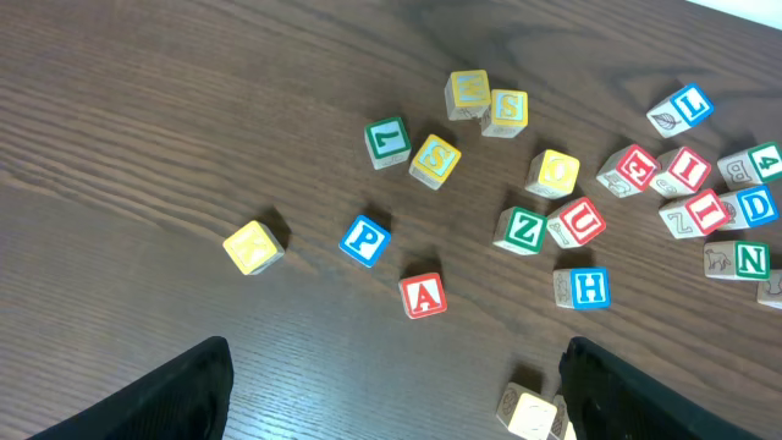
- I need the approach-axis distance from the fingertips to the yellow cube located at (435, 160). (Unit: metres)
- ~0.232 m
- Describe the move, relative to the hand, that would put the fingertips at the yellow-topped cube located at (468, 95). (Unit: metres)
- right 0.061 m, up 0.021 m and forward 0.264 m
- For alignment with the yellow cube located at (435, 160), what lateral step should the arm take, in metres?
- right 0.033 m
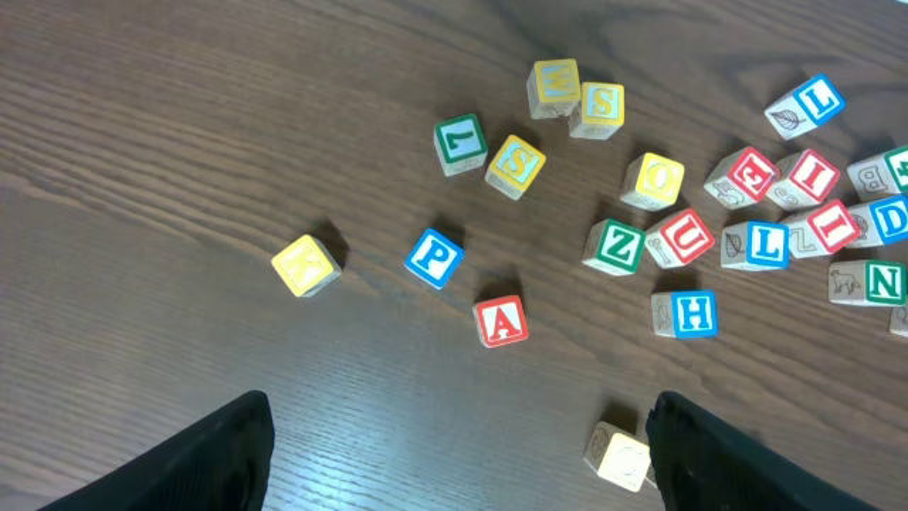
- I need the approach-axis distance from the fingertips to the yellow-topped cube located at (554, 84). (Unit: metres)
- ~0.270 m
- For alignment with the yellow-topped cube located at (554, 84), what lateral step should the arm take, in metres?
- right 0.067 m
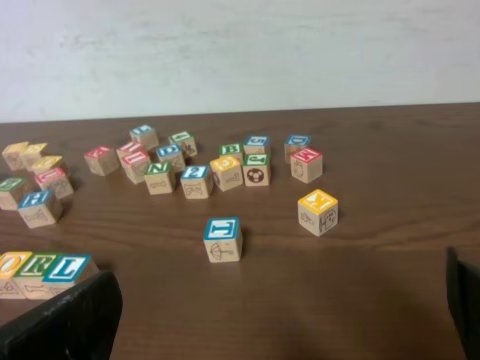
- I need the approach-axis distance from the fingertips to the cube located at (318, 204). (Unit: metres)
- ~0.213 m
- For alignment with the cube located at (318, 204), what lateral step should the arm take, in metres?
- right 0.040 m
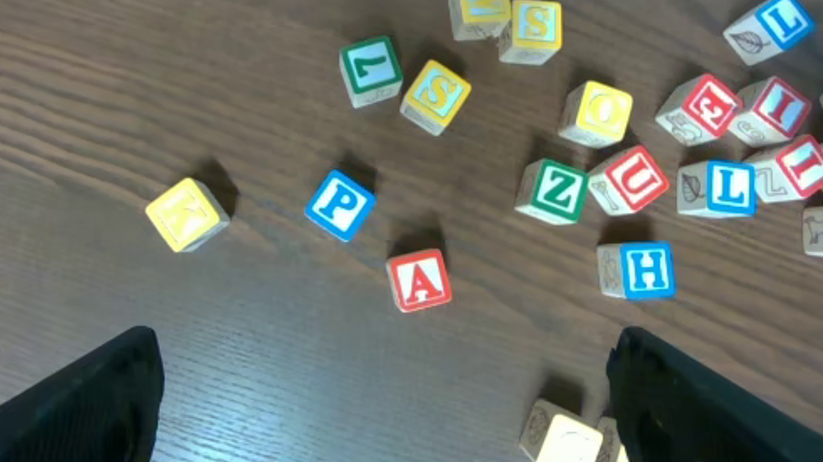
- I need the approach-axis distance from the fingertips to the yellow-topped cube located at (481, 12). (Unit: metres)
- ~0.263 m
- For alignment with the yellow-topped cube located at (481, 12), what lateral step should the arm take, in metres?
- right 0.059 m
